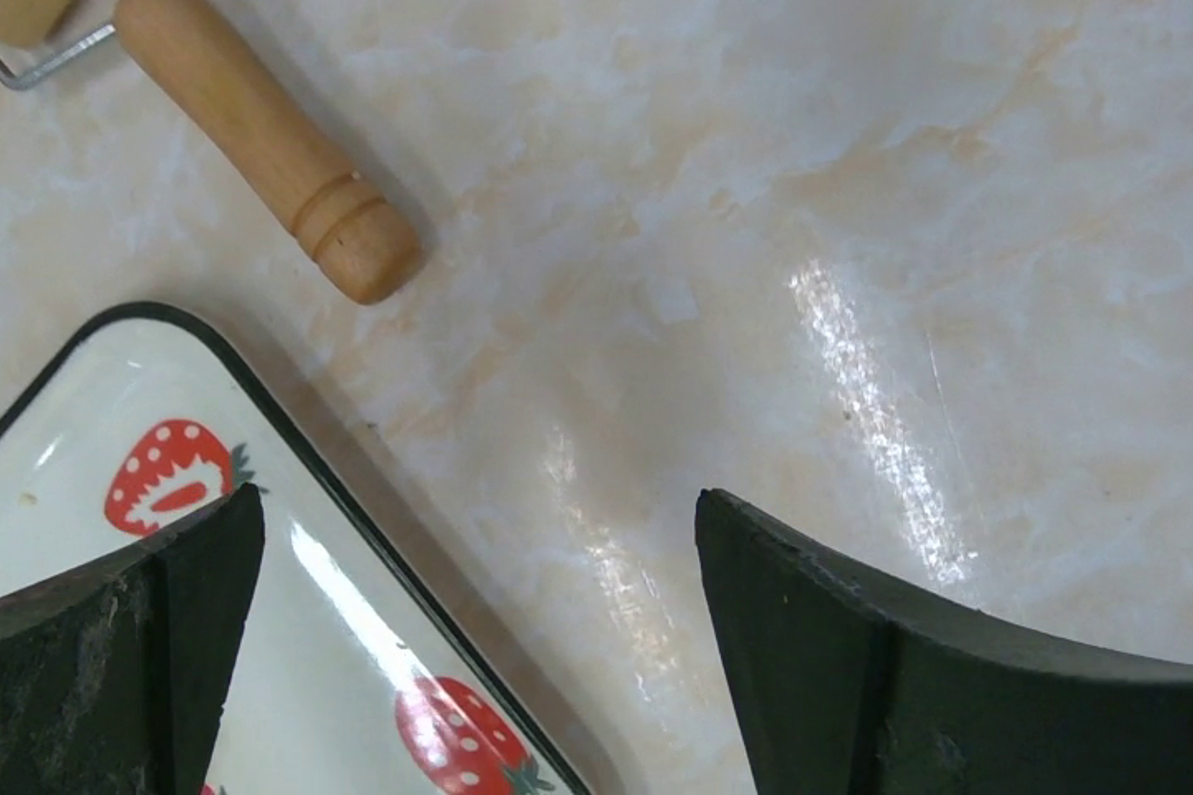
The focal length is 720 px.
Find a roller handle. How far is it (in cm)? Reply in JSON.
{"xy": [353, 232], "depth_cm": 20.6}
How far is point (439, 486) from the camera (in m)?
0.24
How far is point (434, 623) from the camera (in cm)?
22.5
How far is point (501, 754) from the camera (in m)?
0.24
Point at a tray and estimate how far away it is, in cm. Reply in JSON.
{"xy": [371, 708], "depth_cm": 25.1}
